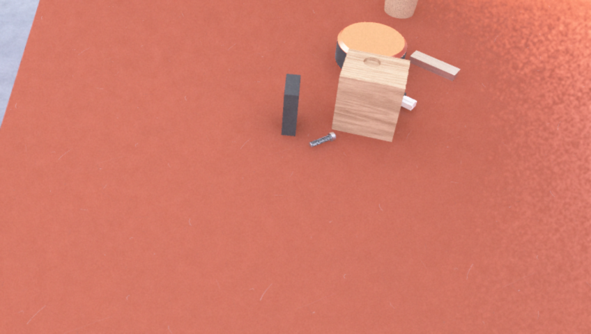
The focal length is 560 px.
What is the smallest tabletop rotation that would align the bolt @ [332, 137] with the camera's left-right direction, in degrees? 32°
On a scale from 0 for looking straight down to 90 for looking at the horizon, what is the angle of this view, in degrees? 45°
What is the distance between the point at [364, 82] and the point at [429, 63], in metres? 0.174 m
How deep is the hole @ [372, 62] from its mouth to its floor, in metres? 0.004 m
